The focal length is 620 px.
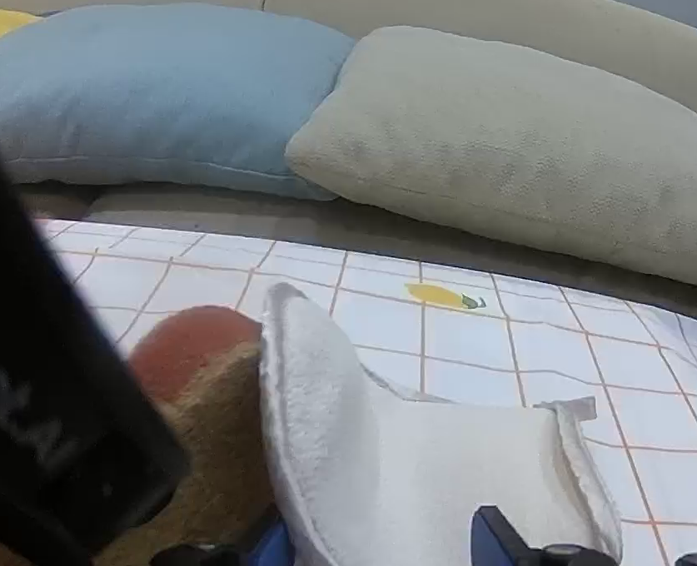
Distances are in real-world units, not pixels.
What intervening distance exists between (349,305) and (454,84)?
23.3 cm

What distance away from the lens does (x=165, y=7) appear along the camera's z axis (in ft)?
2.244

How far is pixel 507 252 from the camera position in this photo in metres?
0.447

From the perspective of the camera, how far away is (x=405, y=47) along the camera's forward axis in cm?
56.8

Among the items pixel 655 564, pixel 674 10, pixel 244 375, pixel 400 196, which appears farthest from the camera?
pixel 674 10

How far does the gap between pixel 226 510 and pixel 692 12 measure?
55.71 inches

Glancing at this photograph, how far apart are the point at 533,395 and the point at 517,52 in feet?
1.588

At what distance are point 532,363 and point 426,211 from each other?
6.07 inches

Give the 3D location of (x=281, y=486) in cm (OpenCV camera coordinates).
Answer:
(-1.6, 4.6, 13.5)

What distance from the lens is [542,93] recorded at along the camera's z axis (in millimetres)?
486

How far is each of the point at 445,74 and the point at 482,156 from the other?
0.120 meters

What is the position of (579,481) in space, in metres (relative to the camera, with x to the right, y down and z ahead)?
(0.075, 0.064, 0.187)

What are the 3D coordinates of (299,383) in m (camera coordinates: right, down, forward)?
(-0.013, 0.025, 0.158)

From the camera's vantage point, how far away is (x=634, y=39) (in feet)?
3.361

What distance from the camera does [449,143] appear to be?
1.355 ft

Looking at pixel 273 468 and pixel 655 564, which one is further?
pixel 655 564

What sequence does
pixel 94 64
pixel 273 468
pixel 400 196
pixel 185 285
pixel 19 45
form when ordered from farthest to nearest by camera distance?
pixel 19 45 > pixel 94 64 > pixel 400 196 > pixel 185 285 > pixel 273 468

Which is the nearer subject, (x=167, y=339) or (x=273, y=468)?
(x=273, y=468)

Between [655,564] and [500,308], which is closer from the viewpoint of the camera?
[655,564]

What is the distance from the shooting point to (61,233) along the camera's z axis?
391 millimetres

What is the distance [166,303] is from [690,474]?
273mm

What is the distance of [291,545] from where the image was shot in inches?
5.28

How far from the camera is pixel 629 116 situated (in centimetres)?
47.6
